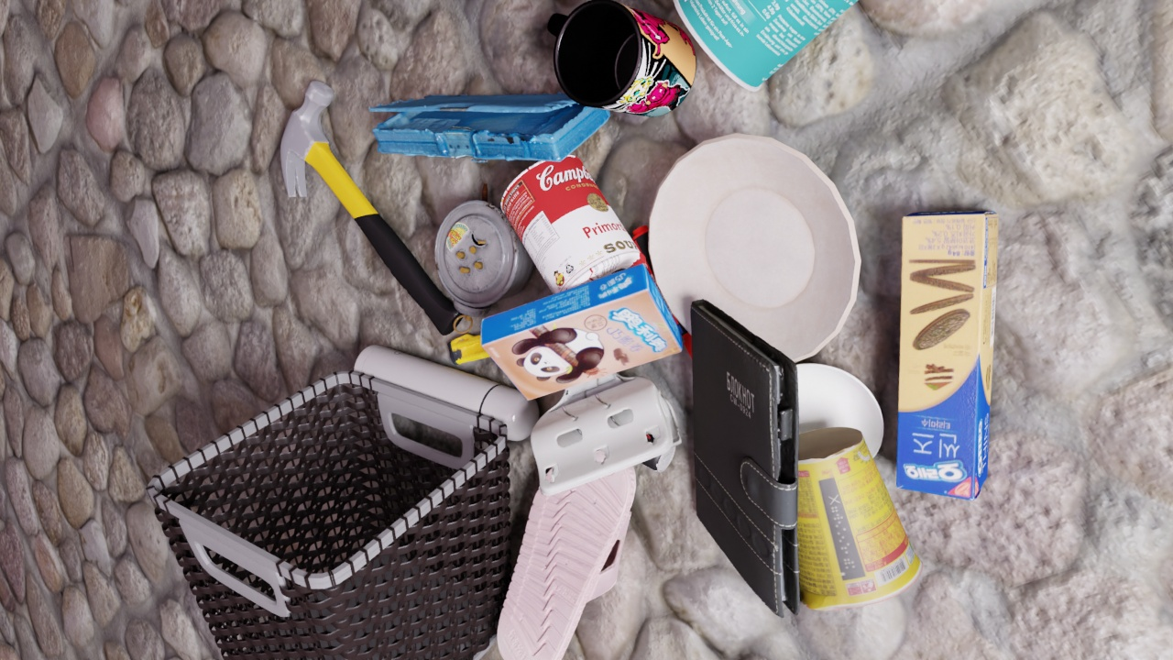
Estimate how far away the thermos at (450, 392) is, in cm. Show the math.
Opposite edges: (365, 348), (533, 425)
Actual span across the line of sight ≈ 19.7 cm
Span in pixels = sqrt((533 - 365)^2 + (425 - 348)^2) = 185 px
Focal length ≈ 840 px
Distance = focal length * actual span / span in pixels = 840 * 19.7 / 185 = 89.4 cm
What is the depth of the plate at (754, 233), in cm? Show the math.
Opposite edges: (771, 138), (771, 346)
Actual span across the line of sight ≈ 16.7 cm
Span in pixels = 346 - 138 = 208 px
Distance = focal length * actual span / span in pixels = 840 * 16.7 / 208 = 67.4 cm
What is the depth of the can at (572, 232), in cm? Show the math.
Opposite edges: (534, 163), (601, 277)
Actual span across the line of sight ≈ 11.8 cm
Span in pixels = sqrt((601 - 534)^2 + (277 - 163)^2) = 132 px
Distance = focal length * actual span / span in pixels = 840 * 11.8 / 132 = 75.1 cm
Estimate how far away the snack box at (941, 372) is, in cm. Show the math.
Opposite edges: (951, 212), (942, 494)
Actual span across the line of sight ≈ 20.7 cm
Span in pixels = sqrt((951 - 942)^2 + (494 - 212)^2) = 282 px
Distance = focal length * actual span / span in pixels = 840 * 20.7 / 282 = 61.7 cm
